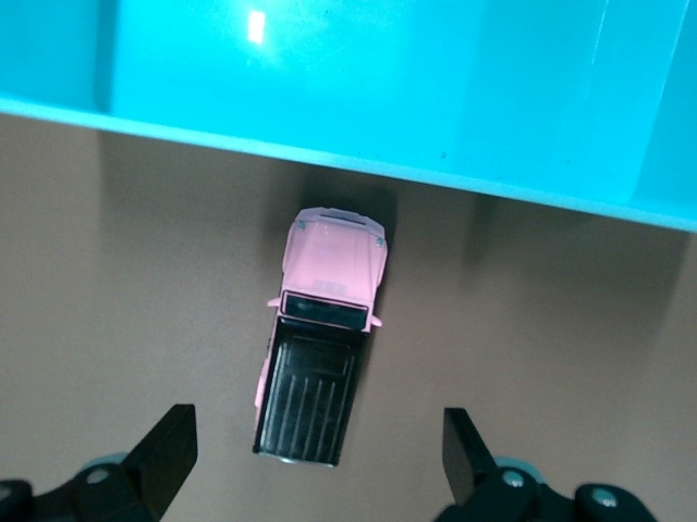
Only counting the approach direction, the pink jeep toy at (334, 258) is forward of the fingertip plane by 5cm.
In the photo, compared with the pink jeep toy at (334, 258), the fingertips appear lower.
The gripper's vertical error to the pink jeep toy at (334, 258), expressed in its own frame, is 6cm up.
